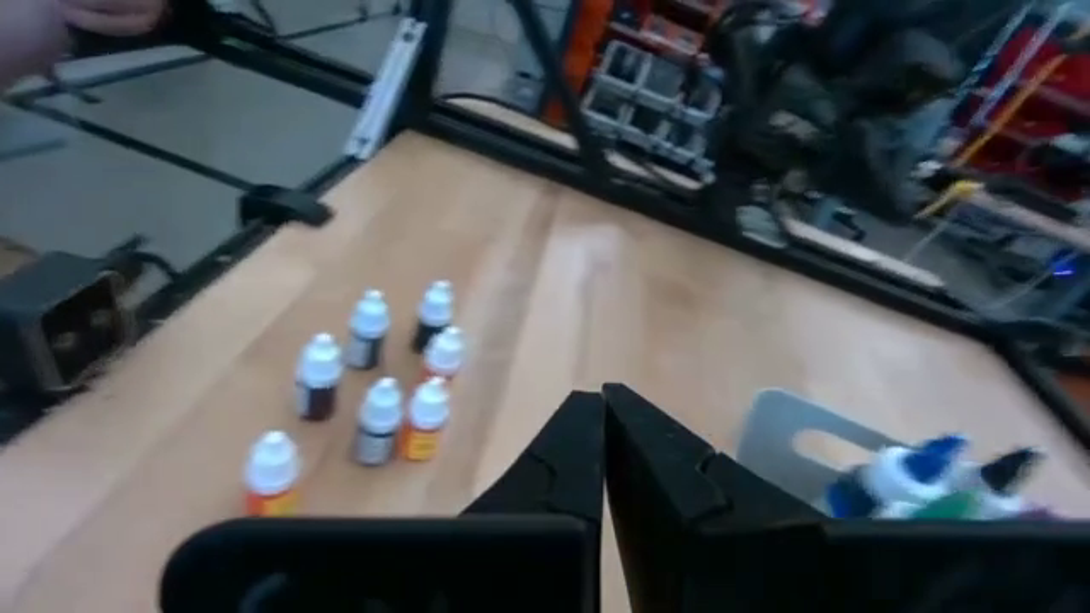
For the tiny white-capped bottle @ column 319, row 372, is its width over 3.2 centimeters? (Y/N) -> N
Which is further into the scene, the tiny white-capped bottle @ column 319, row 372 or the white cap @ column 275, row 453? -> tiny white-capped bottle
